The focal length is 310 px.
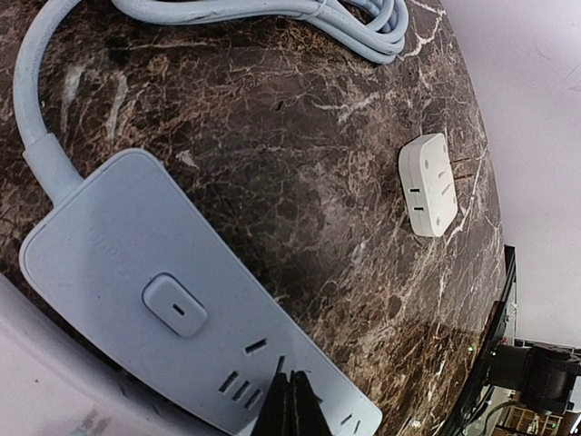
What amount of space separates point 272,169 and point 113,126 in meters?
0.07

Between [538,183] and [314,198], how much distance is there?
447 millimetres

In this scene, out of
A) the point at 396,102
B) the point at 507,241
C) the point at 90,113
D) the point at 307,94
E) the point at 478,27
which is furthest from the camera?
the point at 507,241

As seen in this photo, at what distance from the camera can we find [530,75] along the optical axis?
11.50 inches

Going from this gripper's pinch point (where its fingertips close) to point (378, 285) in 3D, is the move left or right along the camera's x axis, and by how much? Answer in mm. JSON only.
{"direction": "right", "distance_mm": 54}

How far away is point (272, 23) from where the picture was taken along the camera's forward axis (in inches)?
4.95

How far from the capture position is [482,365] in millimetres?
330

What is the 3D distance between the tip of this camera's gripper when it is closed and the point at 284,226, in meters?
0.06

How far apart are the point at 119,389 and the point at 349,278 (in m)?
0.12

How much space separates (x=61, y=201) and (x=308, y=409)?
0.08 m

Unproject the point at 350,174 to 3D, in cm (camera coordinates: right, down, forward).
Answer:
(3.5, -2.3, 15.8)

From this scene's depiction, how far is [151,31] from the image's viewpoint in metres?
0.09

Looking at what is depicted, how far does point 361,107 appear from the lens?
16.4 centimetres

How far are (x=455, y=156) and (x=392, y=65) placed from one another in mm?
116

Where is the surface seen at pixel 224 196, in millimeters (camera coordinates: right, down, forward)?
(-21, -8, 114)

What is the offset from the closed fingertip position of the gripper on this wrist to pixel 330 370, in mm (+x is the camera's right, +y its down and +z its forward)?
(16, 5, 18)

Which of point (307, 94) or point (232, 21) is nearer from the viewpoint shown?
point (232, 21)

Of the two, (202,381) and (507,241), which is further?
(507,241)

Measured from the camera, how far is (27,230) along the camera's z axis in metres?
0.07

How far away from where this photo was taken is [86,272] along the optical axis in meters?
0.06

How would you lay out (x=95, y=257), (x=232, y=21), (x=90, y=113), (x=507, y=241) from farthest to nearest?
(x=507, y=241)
(x=232, y=21)
(x=90, y=113)
(x=95, y=257)

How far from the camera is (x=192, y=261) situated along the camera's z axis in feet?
0.26

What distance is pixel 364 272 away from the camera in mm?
166

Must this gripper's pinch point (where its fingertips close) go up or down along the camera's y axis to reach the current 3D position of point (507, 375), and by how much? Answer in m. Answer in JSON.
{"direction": "down", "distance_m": 0.157}

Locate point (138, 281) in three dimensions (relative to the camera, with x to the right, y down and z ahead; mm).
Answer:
(-35, 15, 69)

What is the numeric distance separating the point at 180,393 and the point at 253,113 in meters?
0.10

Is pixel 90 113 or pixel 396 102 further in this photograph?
pixel 396 102
